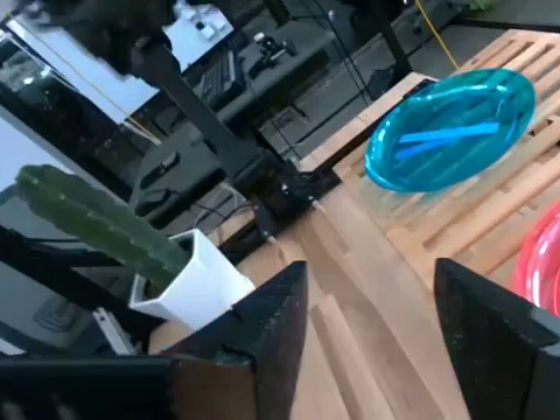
The TCP must translate sideways to align with the teal plate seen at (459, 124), by 10.1 centimetres right.
Along the tool axis, the teal plate sits beyond the tool tip by 25.9 centimetres.
Aligning the fingers with the teal plate, as seen in the wrist camera, takes a vertical move of 0.8 centimetres up.
